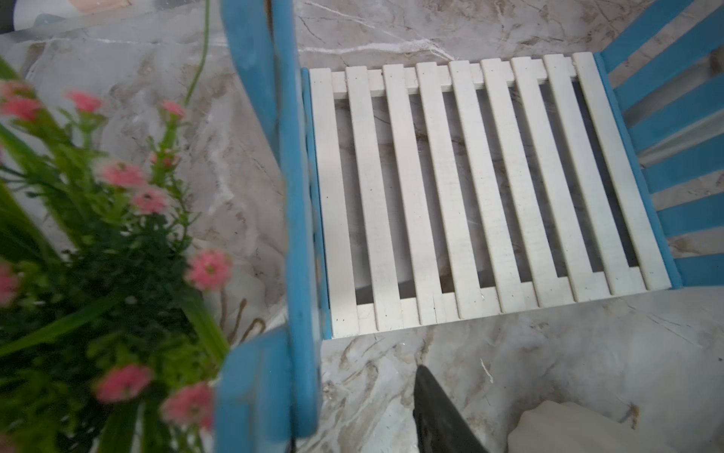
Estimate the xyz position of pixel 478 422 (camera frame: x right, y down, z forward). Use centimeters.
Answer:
(8.9, 13.1, 18.8)

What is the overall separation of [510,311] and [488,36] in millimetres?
257

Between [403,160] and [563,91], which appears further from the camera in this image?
[563,91]

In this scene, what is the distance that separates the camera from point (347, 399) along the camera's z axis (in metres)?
0.184

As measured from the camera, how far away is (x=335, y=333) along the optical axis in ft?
0.580

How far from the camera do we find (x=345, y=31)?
249 mm

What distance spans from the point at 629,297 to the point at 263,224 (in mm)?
312

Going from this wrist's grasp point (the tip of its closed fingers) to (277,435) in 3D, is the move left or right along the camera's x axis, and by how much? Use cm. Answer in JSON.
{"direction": "left", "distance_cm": 1.6}

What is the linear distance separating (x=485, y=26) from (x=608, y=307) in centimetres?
27.6

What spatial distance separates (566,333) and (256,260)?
0.835 feet

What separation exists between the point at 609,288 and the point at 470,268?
116mm

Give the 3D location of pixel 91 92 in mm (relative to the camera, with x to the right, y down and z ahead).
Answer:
(-229, -114, 217)

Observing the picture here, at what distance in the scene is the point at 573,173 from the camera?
0.736 feet

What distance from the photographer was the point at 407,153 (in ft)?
0.679

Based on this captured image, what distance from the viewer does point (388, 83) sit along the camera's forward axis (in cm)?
21.8

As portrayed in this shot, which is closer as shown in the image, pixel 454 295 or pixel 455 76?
pixel 454 295

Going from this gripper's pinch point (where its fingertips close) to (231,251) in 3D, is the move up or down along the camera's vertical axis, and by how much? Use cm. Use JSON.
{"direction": "up", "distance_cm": 3.7}

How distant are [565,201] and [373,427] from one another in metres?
0.225

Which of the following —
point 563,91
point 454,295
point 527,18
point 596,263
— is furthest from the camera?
point 527,18

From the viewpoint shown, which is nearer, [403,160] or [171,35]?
[403,160]

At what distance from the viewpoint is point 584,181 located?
0.215 meters

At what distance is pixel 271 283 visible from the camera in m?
0.196

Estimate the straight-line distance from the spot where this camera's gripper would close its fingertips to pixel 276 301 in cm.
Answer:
11.6

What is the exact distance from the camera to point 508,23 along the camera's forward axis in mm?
268

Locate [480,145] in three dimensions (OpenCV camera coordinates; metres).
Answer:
(0.102, -0.069, 0.211)

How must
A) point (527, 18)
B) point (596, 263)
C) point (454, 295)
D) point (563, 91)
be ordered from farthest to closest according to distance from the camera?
1. point (527, 18)
2. point (563, 91)
3. point (596, 263)
4. point (454, 295)

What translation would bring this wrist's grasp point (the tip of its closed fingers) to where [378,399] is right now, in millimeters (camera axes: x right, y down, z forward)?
(14, 63, 91)
